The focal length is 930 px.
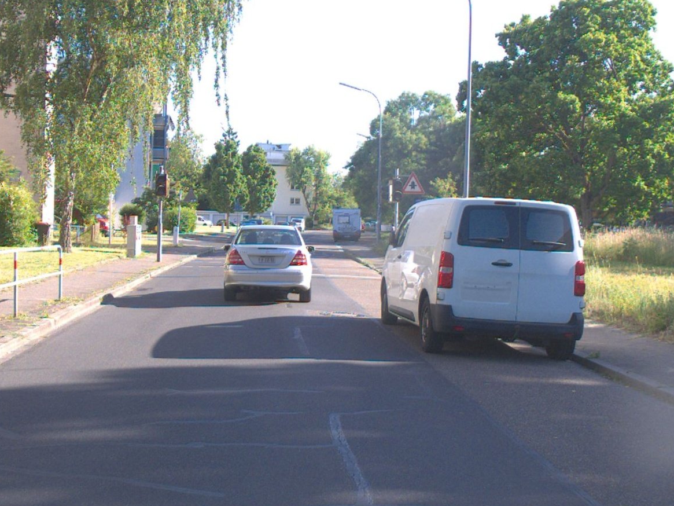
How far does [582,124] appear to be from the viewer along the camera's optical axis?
156 ft

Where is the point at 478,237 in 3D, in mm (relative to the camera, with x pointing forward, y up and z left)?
(11232, 180, -1670)

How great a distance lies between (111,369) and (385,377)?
9.29 ft

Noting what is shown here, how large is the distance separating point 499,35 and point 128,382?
42979 millimetres

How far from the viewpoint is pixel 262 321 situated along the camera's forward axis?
1434 centimetres

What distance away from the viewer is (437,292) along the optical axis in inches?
449

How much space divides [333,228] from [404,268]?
6246 cm

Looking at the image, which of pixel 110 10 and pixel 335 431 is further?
pixel 110 10

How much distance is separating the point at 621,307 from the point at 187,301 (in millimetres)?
7855

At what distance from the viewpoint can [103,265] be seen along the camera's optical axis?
27.7 m

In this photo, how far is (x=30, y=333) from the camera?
1184 centimetres

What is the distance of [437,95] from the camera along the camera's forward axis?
77471 mm

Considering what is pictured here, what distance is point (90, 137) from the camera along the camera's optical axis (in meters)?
29.5

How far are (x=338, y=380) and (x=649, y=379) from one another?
11.1 ft

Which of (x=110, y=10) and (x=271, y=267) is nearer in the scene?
(x=271, y=267)

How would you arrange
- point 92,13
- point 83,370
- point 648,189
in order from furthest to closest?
point 648,189, point 92,13, point 83,370

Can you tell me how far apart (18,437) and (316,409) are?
2.40 m

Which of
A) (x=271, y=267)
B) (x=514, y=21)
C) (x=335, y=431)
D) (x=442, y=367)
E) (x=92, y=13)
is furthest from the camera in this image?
(x=514, y=21)

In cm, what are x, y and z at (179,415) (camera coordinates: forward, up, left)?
(734, -122, 125)

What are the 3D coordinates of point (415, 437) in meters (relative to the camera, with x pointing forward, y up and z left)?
(6.82, -1.27, -0.55)

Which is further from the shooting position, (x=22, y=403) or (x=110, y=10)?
(x=110, y=10)

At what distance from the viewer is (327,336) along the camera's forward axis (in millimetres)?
12768

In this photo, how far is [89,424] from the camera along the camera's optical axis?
7030 mm
